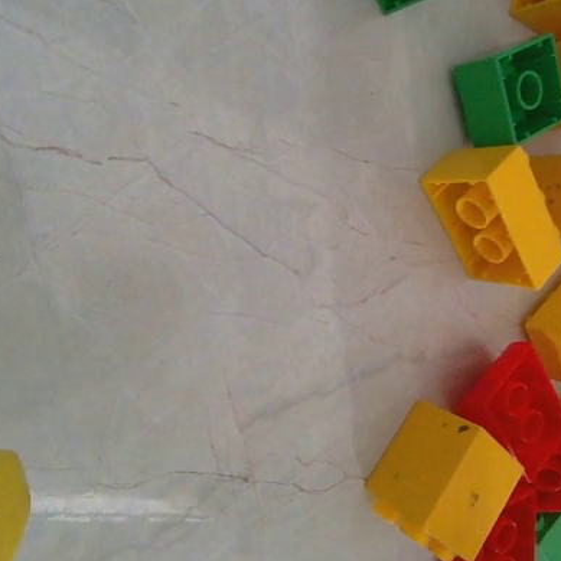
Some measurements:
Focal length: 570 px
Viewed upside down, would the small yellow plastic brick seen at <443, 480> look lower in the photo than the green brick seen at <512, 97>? no
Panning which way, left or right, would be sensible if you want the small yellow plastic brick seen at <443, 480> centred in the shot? right
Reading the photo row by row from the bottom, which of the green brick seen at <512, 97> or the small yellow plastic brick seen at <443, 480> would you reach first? the small yellow plastic brick
